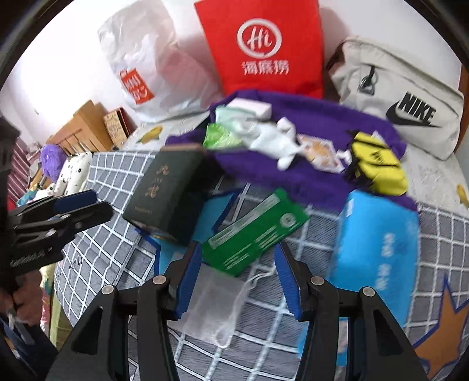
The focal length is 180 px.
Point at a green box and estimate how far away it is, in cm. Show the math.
Position in the image: (255, 231)
Edge pixels: (211, 266), (293, 202)
Apparent span = sqrt((293 - 211)**2 + (266 - 202)**2) = 104 px
Physical span ~ 12.3 cm
Depth = focal length * physical span / apparent span = 180 * 12.3 / 104 = 21.3 cm
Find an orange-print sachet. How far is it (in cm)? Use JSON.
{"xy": [319, 152], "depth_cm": 22.9}
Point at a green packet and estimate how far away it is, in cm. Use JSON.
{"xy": [220, 136], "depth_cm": 26.8}
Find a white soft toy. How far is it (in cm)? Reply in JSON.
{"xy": [273, 138], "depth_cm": 23.1}
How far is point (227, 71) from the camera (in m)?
0.323
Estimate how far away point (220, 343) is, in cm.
14.3
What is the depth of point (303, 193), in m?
0.201
